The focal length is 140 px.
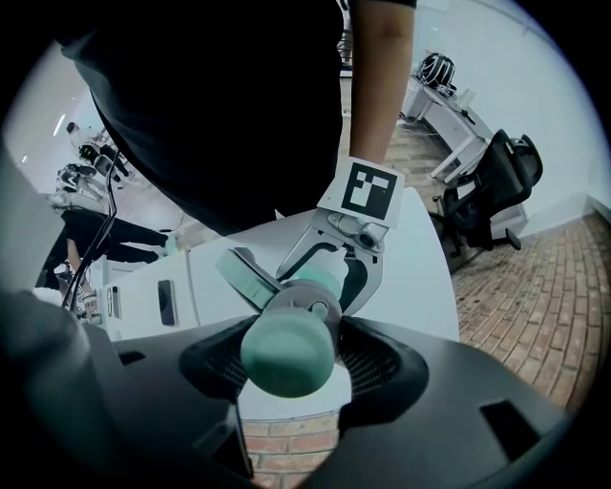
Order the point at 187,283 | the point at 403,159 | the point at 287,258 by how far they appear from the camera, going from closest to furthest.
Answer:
the point at 287,258 → the point at 187,283 → the point at 403,159

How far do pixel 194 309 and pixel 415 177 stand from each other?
6.774ft

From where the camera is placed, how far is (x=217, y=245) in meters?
0.396

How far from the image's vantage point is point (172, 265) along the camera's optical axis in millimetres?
381

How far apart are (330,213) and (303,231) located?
21.8 cm

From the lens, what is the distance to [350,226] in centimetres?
16.1

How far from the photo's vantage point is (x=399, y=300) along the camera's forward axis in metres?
0.344

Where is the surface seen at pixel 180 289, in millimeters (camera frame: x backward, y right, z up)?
(-367, -380, -131)

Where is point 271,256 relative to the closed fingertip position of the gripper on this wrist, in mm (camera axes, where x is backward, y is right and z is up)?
(-272, -73, 31)

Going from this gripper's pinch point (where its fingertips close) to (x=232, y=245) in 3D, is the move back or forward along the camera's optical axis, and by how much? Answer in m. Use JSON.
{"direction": "forward", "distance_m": 0.285}

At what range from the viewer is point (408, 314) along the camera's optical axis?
333 mm

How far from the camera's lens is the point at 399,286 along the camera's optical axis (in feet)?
1.155

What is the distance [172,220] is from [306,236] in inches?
73.49

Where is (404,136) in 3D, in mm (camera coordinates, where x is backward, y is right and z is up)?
(-1381, 1367, 1492)

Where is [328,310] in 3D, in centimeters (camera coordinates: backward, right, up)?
(-9.6, 1.9, -4.4)

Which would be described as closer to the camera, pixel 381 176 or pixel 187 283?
pixel 381 176

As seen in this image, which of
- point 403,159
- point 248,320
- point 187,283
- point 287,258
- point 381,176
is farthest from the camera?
point 403,159

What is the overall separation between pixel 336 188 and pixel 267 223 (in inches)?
11.18

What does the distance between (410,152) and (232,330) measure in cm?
223.4

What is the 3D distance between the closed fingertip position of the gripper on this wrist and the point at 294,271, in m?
0.089

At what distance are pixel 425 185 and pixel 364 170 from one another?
181.0cm

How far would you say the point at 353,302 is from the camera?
0.574 feet

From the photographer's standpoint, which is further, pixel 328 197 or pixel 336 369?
pixel 336 369

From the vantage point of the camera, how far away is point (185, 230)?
125.5 centimetres

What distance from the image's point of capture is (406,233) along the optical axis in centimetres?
38.1

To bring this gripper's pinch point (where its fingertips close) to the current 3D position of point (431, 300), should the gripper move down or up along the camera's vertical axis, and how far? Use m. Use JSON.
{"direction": "down", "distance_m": 0.106}

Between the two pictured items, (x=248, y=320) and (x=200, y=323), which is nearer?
(x=248, y=320)
